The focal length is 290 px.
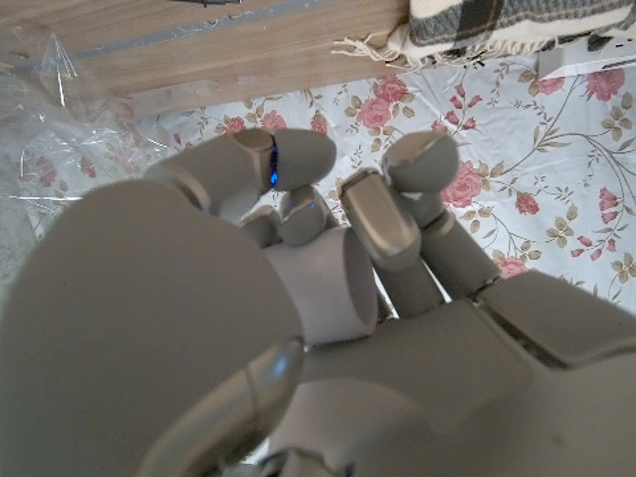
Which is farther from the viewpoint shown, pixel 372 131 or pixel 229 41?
pixel 372 131

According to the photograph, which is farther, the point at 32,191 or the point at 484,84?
the point at 32,191

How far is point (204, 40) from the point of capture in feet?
1.169

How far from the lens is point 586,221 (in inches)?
19.20

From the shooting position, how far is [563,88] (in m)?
0.469

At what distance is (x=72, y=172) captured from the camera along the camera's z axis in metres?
0.752

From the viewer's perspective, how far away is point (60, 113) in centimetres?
55.4

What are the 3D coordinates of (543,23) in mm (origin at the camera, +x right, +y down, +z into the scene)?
(219, -191, 278)

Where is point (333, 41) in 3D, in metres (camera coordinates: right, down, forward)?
(0.021, -0.233, 0.385)

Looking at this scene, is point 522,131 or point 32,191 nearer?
point 522,131

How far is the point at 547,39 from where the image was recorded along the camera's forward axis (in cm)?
36.4

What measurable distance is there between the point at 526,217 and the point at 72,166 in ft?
3.285

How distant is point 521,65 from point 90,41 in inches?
23.87

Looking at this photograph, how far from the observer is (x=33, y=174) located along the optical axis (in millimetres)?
780

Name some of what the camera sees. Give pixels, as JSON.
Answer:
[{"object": "white tube", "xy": [319, 286]}]

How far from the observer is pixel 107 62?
0.395 meters

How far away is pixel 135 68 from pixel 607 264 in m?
0.795

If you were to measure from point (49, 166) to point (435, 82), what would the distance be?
0.900 metres
